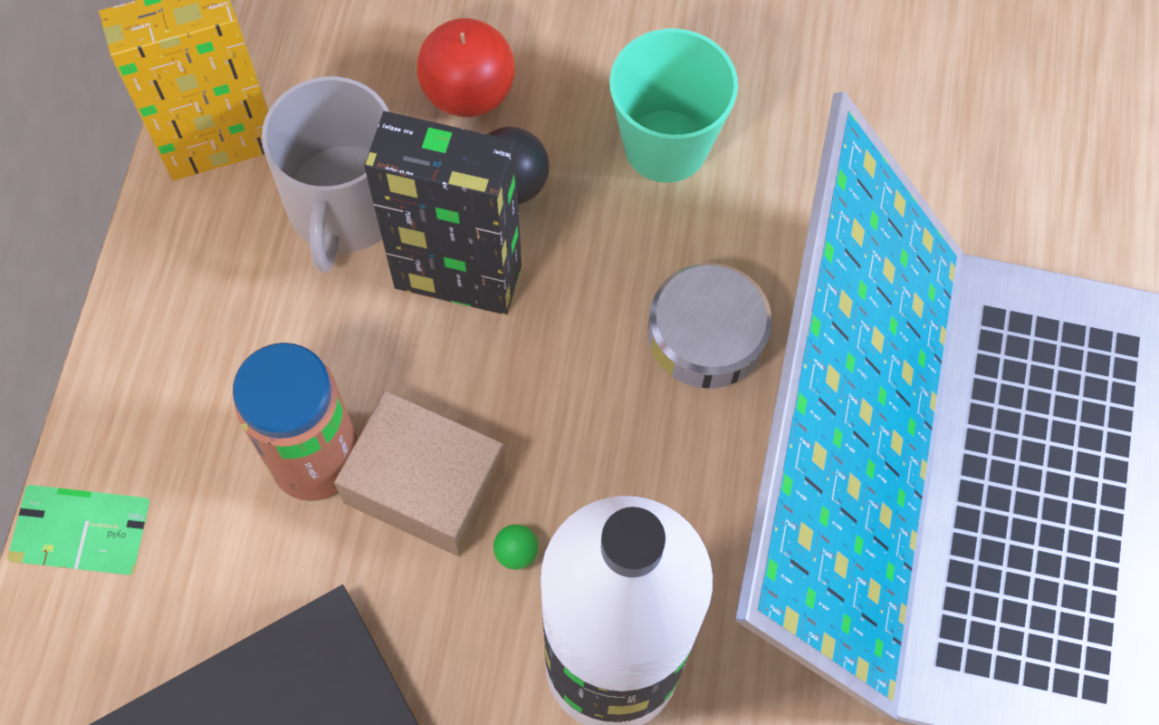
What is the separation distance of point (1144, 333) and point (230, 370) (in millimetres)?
648

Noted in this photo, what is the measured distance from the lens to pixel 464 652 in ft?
3.228

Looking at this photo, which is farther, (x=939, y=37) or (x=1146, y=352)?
(x=939, y=37)

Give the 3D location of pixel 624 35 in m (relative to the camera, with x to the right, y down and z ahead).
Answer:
(0.035, -0.254, 1.164)

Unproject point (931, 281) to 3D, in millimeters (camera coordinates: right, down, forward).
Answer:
(243, -56, 1033)

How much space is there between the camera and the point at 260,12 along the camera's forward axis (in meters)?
1.169

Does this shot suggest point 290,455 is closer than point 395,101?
Yes

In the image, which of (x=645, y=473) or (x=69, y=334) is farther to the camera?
(x=69, y=334)

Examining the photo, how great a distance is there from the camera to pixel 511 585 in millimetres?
1001

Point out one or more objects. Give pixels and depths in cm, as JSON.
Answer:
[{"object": "cup", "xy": [671, 101], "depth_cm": 112.5}, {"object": "ball", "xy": [515, 546], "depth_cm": 98.0}]

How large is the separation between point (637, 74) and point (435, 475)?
33.3 centimetres

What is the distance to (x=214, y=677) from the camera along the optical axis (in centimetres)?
94.2

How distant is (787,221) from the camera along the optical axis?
1105mm

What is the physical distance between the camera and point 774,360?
1.064 metres

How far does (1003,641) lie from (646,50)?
1.559 ft

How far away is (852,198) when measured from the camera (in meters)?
0.934

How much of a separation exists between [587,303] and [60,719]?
45.1 centimetres

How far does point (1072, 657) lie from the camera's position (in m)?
0.974
